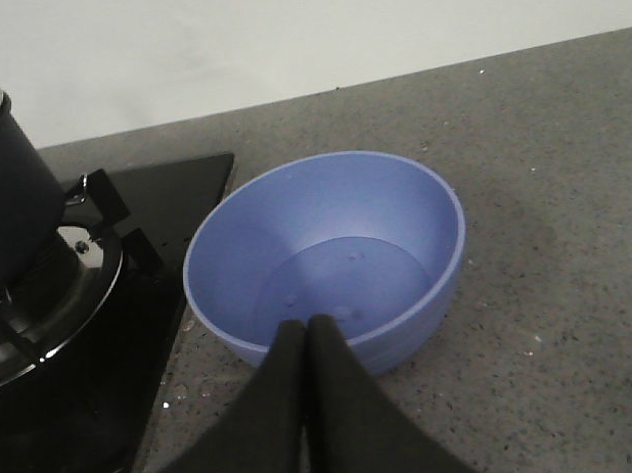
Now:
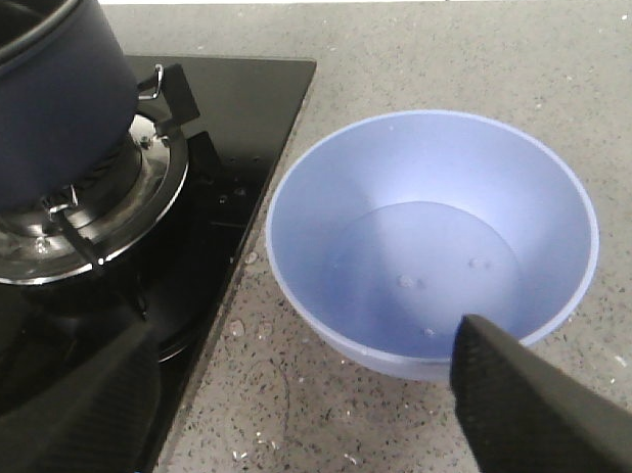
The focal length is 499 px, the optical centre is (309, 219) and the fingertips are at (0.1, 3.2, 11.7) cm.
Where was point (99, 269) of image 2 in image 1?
[42, 366]
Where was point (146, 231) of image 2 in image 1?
[86, 322]
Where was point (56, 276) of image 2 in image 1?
out of view
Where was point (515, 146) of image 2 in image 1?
[392, 167]
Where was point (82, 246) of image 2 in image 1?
[21, 344]
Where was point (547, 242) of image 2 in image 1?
[435, 239]
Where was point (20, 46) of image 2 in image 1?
out of view
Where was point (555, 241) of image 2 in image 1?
[440, 235]
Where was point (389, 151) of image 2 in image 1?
[292, 198]
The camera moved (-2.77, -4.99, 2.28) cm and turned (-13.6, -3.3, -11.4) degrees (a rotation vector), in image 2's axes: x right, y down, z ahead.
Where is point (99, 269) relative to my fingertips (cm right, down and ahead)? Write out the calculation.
Same point in image 1: (42, 366)
Lens distortion: small
With the camera's turn undone = (42, 366) rotated by (13.6, 3.3, 11.4) degrees = (74, 193)
Parallax in y = 193 - 269 = -76 px
Pixels from centre = 193 - 219 = -26 px
Depth = (focal length × move down - pixels from centre × move ahead) / parallax = (499 × (-4.99) - (-26) × 2.28) / (-76) = (-2490.01 - (-59.28)) / (-76) = -2430.73 / (-76) = 32.0 cm
Right of the camera ≈ -13.3 cm
Down from the camera ≈ 3.2 cm
From the fingertips = (right, down, depth) - fingertips = (-13.3, 3.2, 32.0) - (0.1, 3.2, 11.7) = (-13.4, 0.0, 20.3) cm
Would the fingertips close on that exact spot? no
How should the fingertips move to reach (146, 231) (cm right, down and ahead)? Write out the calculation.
Same point in image 1: (86, 322)
Lens distortion: small
With the camera's turn undone = (86, 322) rotated by (13.6, 3.3, 11.4) degrees = (118, 160)
Parallax in y = 160 - 231 = -71 px
Pixels from centre = 160 - 219 = -59 px
Depth = (focal length × move down - pixels from centre × move ahead) / parallax = (499 × (-4.99) - (-59) × 2.28) / (-71) = (-2490.01 - (-134.52)) / (-71) = -2355.49 / (-71) = 33.2 cm
Right of the camera = (x - centre x) × depth / focal length = (146 - 309) × 33.2 / 499 = -10.8 cm
Down from the camera = (y - centre y) × depth / focal length = (231 - 219) × 33.2 / 499 = 0.8 cm
From the fingertips = (right, down, depth) - fingertips = (-10.8, 0.8, 33.2) - (0.1, 3.2, 11.7) = (-10.9, -2.4, 21.5) cm
Would the fingertips close on that exact spot? no
